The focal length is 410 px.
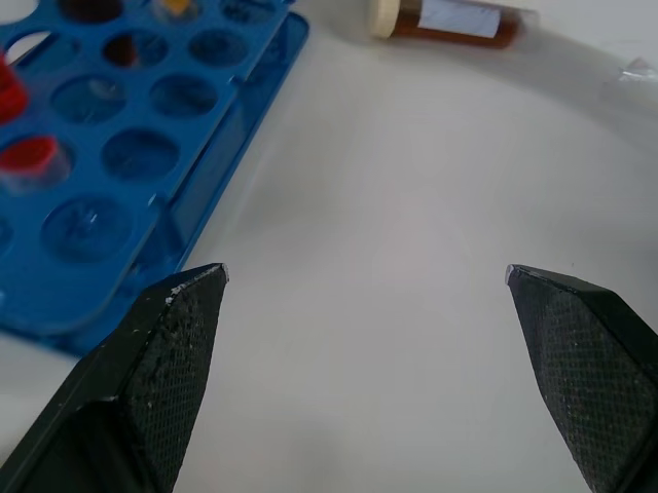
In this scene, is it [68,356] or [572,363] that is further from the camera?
[68,356]

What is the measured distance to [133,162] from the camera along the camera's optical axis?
0.523 feet

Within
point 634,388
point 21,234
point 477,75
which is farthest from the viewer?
point 477,75

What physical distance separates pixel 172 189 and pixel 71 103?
0.213ft

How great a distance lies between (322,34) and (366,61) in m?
0.039

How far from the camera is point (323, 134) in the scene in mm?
237

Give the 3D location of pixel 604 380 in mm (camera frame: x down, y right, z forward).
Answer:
(22, 46, 66)

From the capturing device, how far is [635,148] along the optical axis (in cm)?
26.9

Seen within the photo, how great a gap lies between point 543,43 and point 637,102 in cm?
8.2

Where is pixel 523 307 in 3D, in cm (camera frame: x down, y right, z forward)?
(1.4, 4.5, 9.4)

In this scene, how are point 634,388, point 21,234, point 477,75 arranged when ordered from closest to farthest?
1. point 634,388
2. point 21,234
3. point 477,75

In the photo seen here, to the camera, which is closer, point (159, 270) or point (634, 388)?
point (634, 388)

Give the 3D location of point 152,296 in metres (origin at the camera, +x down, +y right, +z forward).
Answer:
(0.009, -0.032, 0.073)

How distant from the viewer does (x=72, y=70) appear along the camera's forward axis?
0.165 m

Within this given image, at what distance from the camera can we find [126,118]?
157mm

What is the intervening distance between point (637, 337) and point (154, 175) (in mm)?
156

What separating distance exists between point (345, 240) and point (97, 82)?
129 millimetres

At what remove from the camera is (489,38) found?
0.936 feet

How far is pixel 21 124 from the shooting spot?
0.147 metres

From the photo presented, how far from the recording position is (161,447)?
0.064m

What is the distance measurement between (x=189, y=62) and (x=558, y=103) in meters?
0.246

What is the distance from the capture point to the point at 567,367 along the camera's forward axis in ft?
0.253

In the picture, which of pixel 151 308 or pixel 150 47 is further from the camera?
pixel 150 47
